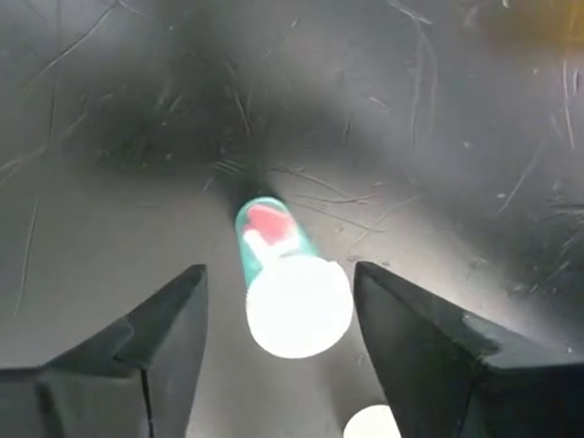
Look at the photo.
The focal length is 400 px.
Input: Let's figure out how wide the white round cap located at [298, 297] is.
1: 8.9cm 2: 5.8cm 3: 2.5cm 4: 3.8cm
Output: 3
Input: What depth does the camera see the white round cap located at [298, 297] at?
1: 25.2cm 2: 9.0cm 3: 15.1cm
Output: 2
